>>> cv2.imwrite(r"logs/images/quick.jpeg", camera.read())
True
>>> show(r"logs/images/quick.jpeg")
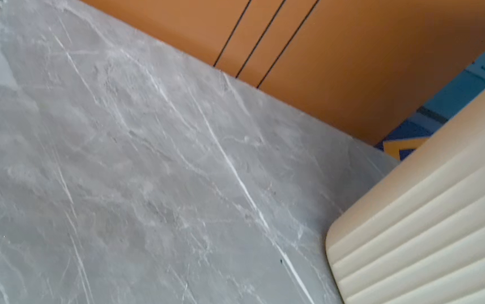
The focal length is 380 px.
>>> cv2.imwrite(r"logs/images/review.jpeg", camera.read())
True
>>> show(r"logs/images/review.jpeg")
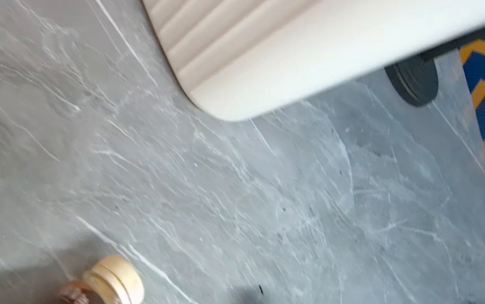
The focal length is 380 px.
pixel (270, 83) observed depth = 25.7 centimetres.
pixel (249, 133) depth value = 34.5 centimetres.
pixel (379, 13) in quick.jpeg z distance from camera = 51.6 centimetres.
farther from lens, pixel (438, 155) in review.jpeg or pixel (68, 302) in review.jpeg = Pixel (438, 155) in review.jpeg.
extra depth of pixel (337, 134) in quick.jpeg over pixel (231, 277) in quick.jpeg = 23.1 centimetres.
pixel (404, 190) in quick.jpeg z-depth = 37.8 centimetres.
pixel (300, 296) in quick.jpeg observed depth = 41.3 centimetres.
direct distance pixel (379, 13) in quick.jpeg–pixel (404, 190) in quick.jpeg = 23.5 centimetres.
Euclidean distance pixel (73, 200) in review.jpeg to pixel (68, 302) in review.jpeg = 6.2 centimetres.
